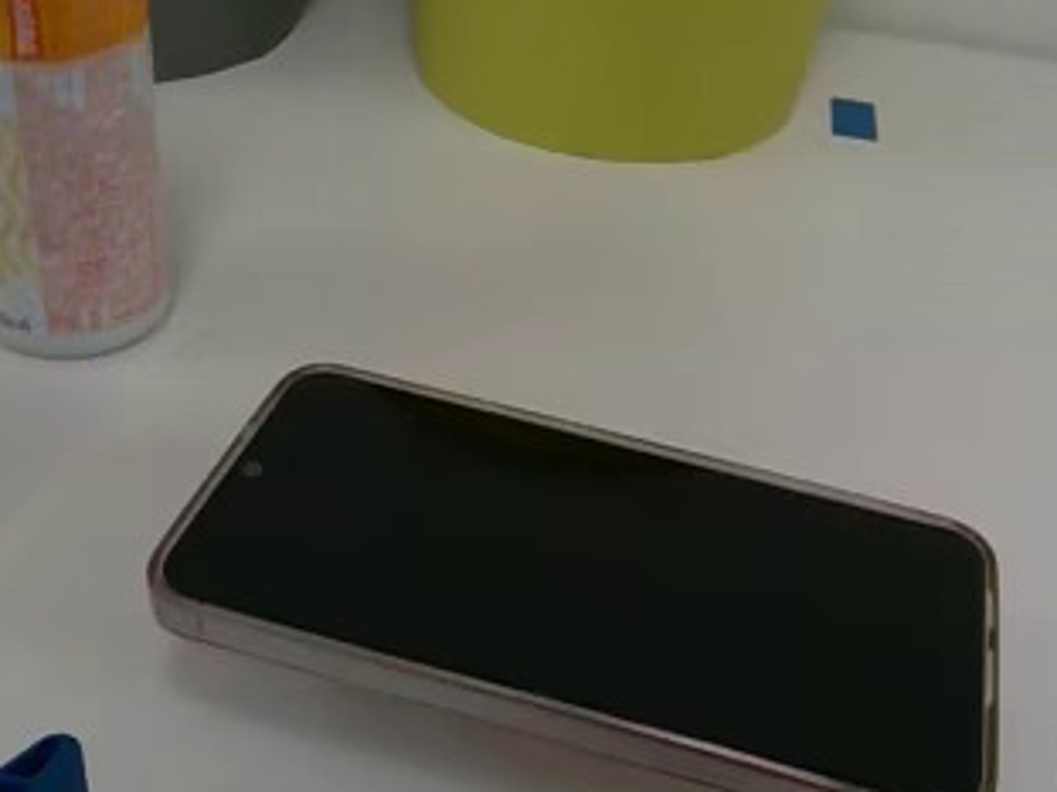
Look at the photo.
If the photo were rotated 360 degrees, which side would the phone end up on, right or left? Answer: right
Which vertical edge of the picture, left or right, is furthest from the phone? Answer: left
